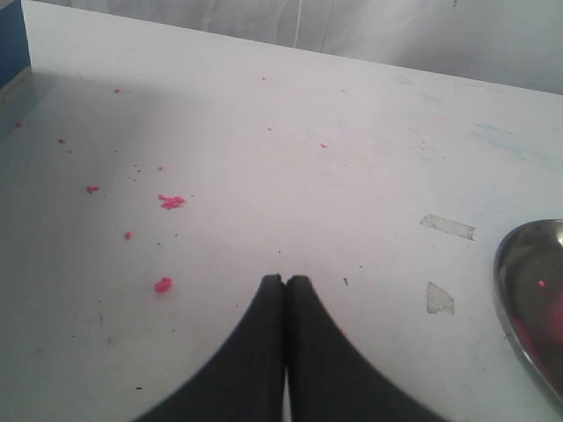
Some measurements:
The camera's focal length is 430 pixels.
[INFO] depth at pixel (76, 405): 23.1 cm.
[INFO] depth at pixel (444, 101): 63.9 cm.
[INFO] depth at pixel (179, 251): 32.2 cm.
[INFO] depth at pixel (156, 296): 28.9 cm.
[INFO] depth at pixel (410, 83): 67.3 cm.
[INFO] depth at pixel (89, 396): 23.5 cm.
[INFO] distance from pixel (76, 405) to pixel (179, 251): 11.9 cm.
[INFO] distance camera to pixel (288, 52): 68.5 cm.
